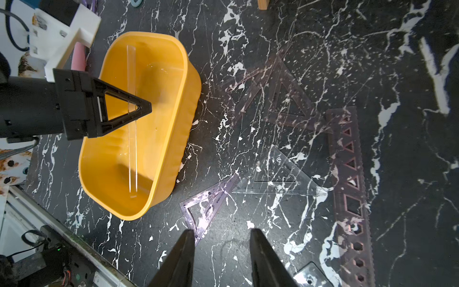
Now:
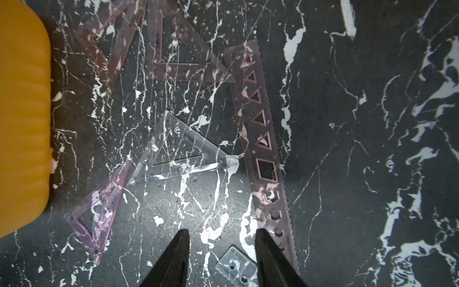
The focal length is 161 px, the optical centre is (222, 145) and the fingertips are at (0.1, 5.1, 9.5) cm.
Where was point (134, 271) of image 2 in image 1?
[221, 260]
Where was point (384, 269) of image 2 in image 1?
out of view
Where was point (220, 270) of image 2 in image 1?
[298, 281]
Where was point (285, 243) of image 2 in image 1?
[365, 274]
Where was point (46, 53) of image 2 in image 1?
[198, 96]
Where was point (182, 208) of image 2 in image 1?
[272, 220]
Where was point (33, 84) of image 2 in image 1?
[189, 114]
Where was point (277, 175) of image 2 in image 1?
[363, 212]
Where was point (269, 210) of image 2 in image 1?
[352, 240]
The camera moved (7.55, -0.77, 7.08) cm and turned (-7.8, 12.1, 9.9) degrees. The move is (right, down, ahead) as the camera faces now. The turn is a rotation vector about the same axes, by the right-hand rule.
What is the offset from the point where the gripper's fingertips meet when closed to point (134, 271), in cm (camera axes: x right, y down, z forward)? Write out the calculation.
Same point in image 1: (221, 260)
Lens distortion: small
Corrected for the turn = (221, 260) rotated by (7.8, -12.1, -9.9) degrees = (205, 232)
Shift in x = 205 - 134 = 71 px
Pixels from centre = 205 - 222 = -17 px
Depth = (focal length * move right - pixels from centre * move ahead) / shift = (161 * 7.55 - (-17) * 7.08) / 71 = (1215.55 - (-120.36)) / 71 = 1335.91 / 71 = 18.8 cm
Right of the camera: about -10.3 cm
Down from the camera: about 13.7 cm
From the fingertips = (right, down, depth) - fingertips = (-10.3, 13.7, 18.8) - (0.1, 5.1, 9.5) = (-10.4, 8.6, 9.3) cm
Is that point where the fingertips would close? no
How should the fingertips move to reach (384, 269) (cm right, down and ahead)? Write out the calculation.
Same point in image 1: out of view, so can't triangulate
Depth: about 14.7 cm
Right of the camera: about 14.9 cm
Down from the camera: about 10.6 cm
From the fingertips = (right, down, depth) - fingertips = (14.9, 10.6, 14.7) - (0.1, 5.1, 9.5) = (14.8, 5.5, 5.2) cm
Is that point where the fingertips would close? no
